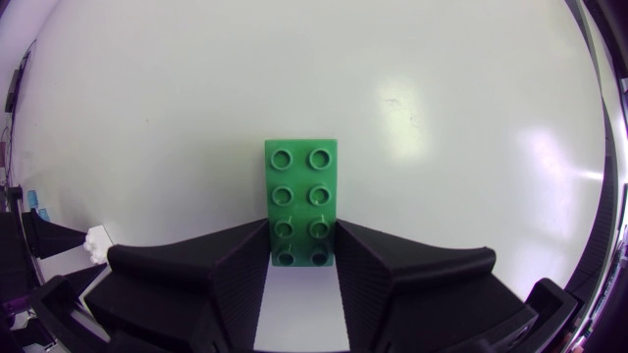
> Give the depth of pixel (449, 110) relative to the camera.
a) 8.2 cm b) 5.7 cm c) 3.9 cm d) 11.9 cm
d
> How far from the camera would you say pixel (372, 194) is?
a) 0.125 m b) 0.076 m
a
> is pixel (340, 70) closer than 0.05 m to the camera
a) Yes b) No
b
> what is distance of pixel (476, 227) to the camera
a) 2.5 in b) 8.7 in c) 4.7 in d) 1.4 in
c
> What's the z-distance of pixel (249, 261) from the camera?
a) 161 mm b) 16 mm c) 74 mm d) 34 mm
c
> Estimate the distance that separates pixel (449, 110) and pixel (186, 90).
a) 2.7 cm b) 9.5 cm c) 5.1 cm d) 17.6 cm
d
